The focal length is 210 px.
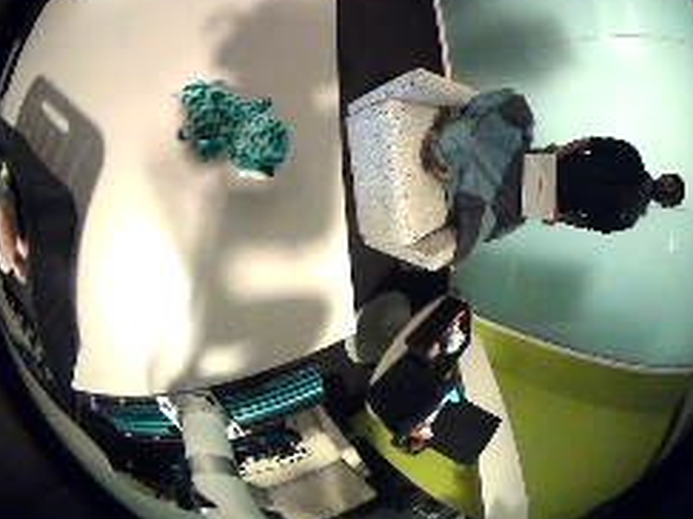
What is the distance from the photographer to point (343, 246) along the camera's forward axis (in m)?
0.38

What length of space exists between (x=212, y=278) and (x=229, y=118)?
0.696 feet

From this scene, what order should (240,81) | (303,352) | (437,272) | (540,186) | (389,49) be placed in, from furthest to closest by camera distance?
(437,272)
(389,49)
(540,186)
(303,352)
(240,81)

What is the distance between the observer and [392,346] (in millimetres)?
1023

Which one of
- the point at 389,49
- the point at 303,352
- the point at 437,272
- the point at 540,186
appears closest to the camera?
the point at 303,352

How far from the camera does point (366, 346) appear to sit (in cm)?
161.3

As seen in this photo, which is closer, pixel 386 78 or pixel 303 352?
pixel 303 352

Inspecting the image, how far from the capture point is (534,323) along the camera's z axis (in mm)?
1585

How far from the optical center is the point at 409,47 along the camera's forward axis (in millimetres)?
1048

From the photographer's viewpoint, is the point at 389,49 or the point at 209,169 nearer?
the point at 209,169

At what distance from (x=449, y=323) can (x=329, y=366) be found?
0.89m

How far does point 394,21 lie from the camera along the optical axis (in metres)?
0.91

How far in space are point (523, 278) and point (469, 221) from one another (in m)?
1.24

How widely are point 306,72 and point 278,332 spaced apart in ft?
1.40

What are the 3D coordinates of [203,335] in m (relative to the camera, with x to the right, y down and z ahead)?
(-0.218, 0.127, 0.299)

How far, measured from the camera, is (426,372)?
92.9cm

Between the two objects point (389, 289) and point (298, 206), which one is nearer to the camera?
point (298, 206)

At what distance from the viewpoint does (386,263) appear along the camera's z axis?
4.871 feet

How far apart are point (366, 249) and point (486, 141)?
0.93 m

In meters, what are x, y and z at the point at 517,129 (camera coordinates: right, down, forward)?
(0.806, -0.560, 0.673)

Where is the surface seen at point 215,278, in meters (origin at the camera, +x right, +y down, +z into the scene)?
(-0.186, 0.035, 0.286)

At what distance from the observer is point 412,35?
1018mm

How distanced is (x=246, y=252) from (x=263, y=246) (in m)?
0.03
